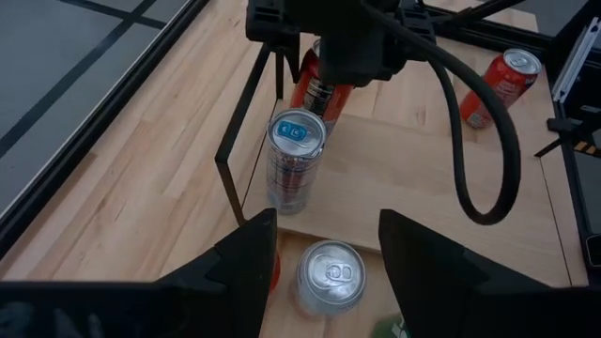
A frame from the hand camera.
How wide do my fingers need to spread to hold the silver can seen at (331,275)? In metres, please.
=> 0.061 m
